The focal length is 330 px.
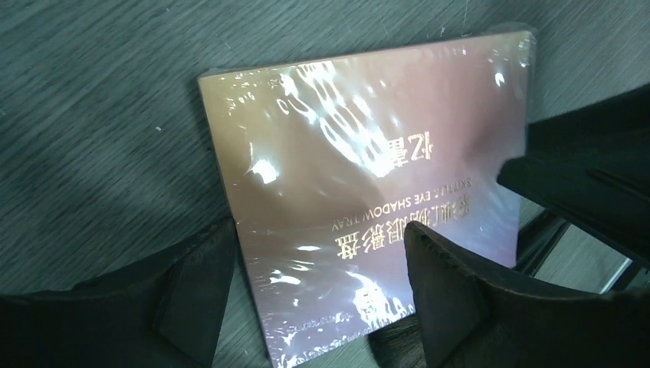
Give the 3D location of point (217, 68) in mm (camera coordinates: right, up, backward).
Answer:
(-43, 47, -132)

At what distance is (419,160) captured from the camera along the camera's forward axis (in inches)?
6.69

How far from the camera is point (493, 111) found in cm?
18.2

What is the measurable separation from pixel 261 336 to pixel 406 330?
0.301 feet

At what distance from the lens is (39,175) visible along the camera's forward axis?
116 mm

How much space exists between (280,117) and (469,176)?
11.4 cm

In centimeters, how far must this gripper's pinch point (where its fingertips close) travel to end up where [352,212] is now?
2.0

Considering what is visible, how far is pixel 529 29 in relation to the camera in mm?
202

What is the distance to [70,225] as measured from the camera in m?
0.124

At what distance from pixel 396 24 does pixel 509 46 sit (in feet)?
0.214

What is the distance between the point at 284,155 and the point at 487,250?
148mm

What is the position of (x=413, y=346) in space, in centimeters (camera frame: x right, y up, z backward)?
(5.7, -10.4, -21.3)

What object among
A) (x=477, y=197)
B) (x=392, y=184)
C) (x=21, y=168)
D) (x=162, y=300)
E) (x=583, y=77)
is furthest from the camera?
(x=583, y=77)

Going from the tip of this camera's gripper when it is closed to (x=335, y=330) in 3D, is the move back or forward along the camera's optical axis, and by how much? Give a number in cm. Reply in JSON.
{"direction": "forward", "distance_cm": 2.6}

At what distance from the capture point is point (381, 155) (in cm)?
16.0

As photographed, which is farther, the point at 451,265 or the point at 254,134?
the point at 254,134

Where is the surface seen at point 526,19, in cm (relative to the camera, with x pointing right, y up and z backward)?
(12.3, 10.1, -19.9)

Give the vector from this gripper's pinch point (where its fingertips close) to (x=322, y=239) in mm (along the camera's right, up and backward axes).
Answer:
(1, -8, -9)

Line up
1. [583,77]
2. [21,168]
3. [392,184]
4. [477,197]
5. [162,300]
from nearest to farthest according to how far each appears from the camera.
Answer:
[162,300]
[21,168]
[392,184]
[477,197]
[583,77]

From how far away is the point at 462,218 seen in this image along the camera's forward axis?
7.59 inches

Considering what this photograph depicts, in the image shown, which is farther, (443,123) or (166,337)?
(443,123)

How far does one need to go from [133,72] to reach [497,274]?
136 mm

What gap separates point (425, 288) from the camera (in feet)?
0.386

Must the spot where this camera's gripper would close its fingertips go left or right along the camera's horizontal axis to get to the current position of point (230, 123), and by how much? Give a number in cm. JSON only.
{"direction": "left", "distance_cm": 3.5}

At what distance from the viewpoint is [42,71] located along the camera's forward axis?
10.9 cm

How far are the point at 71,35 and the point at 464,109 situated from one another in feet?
0.561

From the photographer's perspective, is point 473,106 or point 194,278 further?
point 473,106
